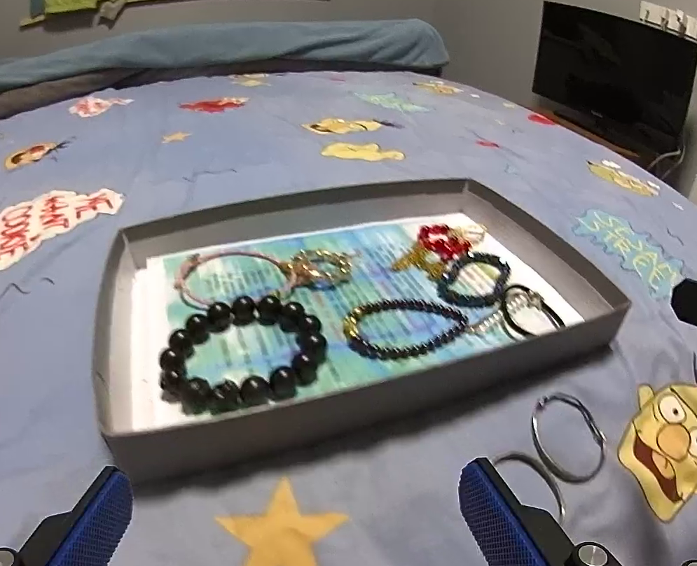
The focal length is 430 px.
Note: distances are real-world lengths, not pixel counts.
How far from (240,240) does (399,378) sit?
0.627 ft

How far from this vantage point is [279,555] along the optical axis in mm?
139

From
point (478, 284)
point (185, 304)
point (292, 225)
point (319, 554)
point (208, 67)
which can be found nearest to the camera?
point (319, 554)

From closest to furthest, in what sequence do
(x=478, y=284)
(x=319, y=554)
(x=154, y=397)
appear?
(x=319, y=554) → (x=154, y=397) → (x=478, y=284)

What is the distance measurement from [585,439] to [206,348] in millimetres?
211

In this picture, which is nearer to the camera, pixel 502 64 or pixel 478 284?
pixel 478 284

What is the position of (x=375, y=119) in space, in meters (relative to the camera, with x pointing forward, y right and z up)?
(0.676, 0.048, 0.270)

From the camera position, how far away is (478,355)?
18.3 centimetres

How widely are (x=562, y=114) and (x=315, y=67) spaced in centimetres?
106.5

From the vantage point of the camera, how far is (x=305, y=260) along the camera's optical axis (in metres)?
0.298

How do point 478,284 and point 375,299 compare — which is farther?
point 478,284

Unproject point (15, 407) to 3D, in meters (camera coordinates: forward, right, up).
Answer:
(0.175, -0.179, -0.061)

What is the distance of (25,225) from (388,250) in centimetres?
34.4

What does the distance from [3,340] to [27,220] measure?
0.632ft

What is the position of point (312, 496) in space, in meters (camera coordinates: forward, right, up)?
(0.159, -0.013, -0.086)

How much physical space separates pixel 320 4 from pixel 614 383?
248.7 cm

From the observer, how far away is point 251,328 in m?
0.240

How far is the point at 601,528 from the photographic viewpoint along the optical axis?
160 mm

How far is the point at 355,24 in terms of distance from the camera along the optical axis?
3.883 ft

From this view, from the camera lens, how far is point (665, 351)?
249 mm

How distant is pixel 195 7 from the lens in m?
1.816

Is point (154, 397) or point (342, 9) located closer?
point (154, 397)

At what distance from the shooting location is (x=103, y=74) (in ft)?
2.973
